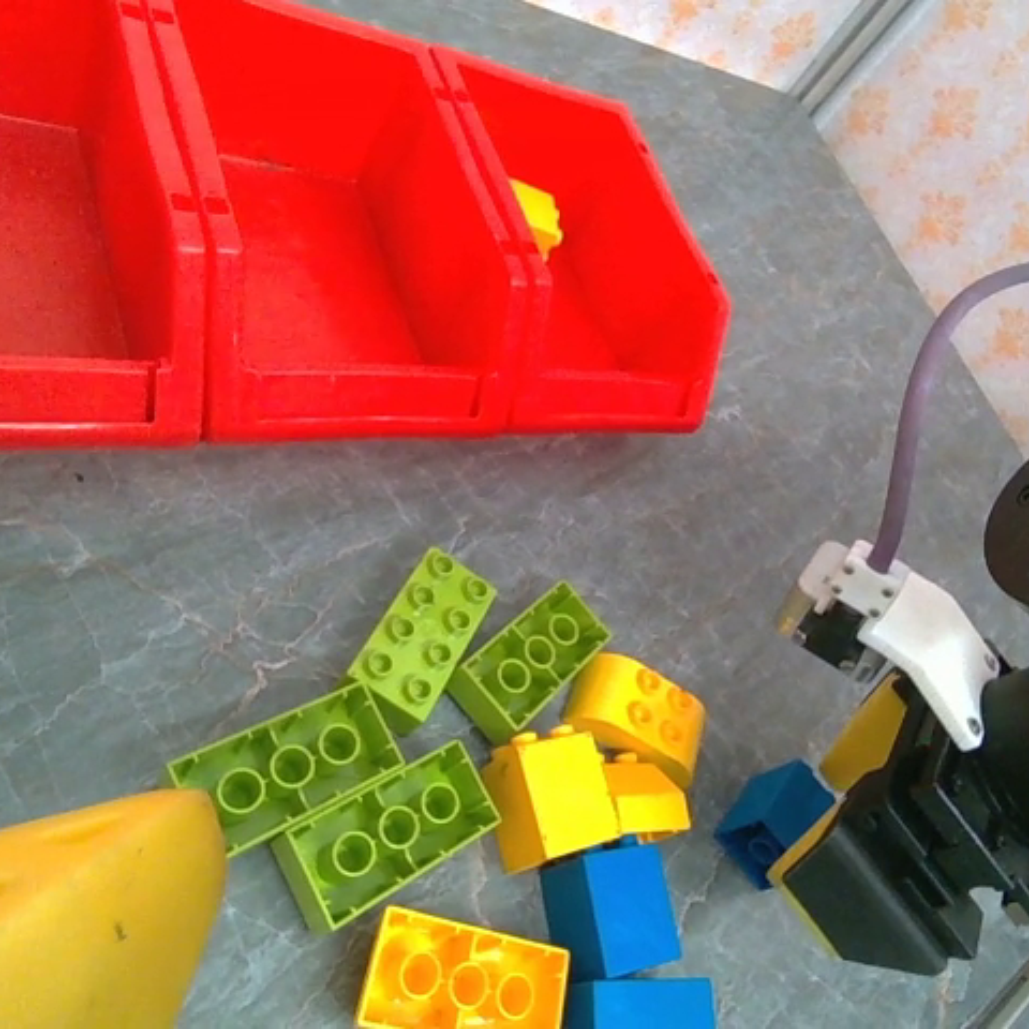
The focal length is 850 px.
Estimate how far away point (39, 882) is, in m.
0.07
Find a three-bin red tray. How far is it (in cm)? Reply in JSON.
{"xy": [281, 140], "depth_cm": 38.6}
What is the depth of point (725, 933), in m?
0.34
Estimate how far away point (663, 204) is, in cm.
43.2
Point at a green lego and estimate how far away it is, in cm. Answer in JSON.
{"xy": [359, 847], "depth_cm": 26.0}
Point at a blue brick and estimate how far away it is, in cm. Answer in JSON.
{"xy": [607, 899], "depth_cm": 28.1}
